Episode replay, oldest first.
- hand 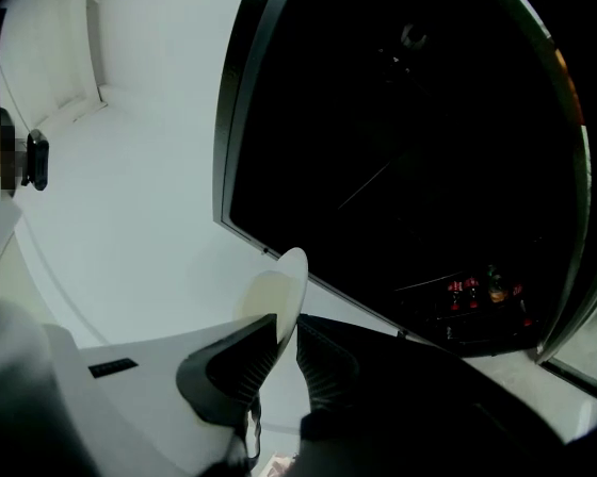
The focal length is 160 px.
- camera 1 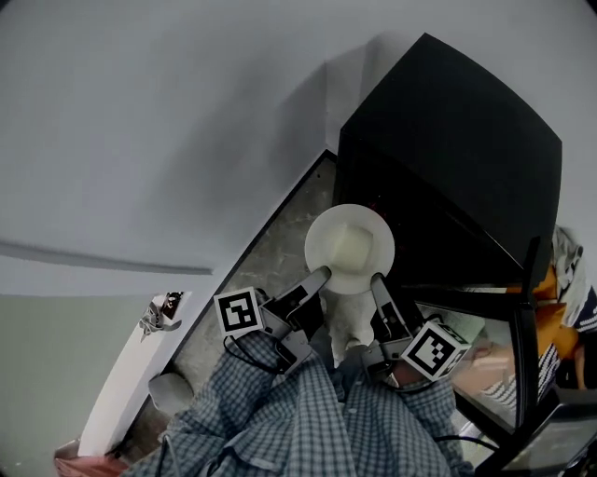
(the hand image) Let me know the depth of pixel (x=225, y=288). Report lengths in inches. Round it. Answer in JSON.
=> {"answer_in": 17}
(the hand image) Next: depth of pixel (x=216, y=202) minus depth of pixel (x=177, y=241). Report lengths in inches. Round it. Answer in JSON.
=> {"answer_in": -8}
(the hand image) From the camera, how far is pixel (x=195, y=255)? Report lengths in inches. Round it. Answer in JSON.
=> {"answer_in": 17}
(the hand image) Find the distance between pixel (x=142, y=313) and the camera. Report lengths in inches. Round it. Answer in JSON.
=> {"answer_in": 13}
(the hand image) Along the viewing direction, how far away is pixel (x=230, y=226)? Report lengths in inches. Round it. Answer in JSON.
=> {"answer_in": 10}
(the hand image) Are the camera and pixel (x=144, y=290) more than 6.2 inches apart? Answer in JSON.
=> {"answer": true}
